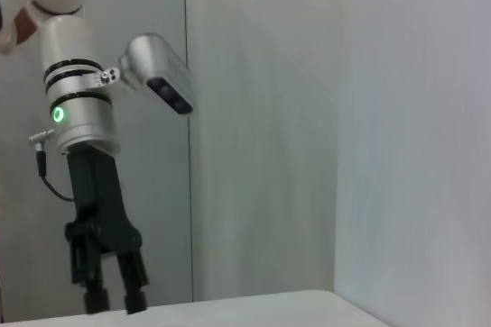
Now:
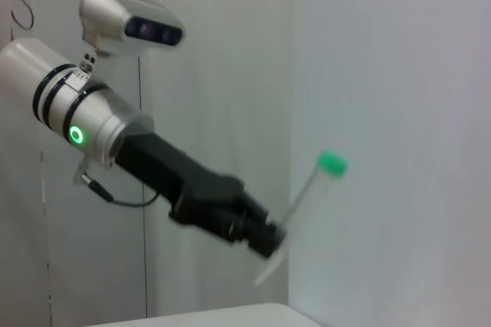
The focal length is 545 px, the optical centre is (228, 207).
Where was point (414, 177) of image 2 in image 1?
[464, 166]
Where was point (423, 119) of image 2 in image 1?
[474, 106]
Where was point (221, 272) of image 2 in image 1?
[266, 257]
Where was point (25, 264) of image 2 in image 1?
hidden
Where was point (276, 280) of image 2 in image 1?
[321, 266]
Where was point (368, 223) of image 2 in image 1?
[416, 211]
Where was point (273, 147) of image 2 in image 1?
[319, 134]
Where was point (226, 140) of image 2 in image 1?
[272, 126]
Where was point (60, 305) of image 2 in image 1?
[109, 287]
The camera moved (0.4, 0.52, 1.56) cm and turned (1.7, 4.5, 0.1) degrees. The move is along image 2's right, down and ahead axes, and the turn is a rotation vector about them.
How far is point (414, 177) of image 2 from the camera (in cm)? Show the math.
Same point in image 1: (464, 166)
Lens distortion: small
With the camera's turn undone = (464, 166) rotated by (-1.7, -4.5, -0.1) degrees = (414, 183)
Shift in y = 183 − 177 = 6 px, too small to triangulate
Depth by eye ≈ 65.4 cm
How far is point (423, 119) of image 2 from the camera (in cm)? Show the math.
Same point in image 1: (474, 106)
Lens distortion: small
With the camera's turn undone = (474, 106) rotated by (-1.7, -4.5, -0.1) degrees = (423, 125)
Shift in y = 125 − 119 = 6 px, too small to triangulate
Depth by eye ≈ 63.4 cm
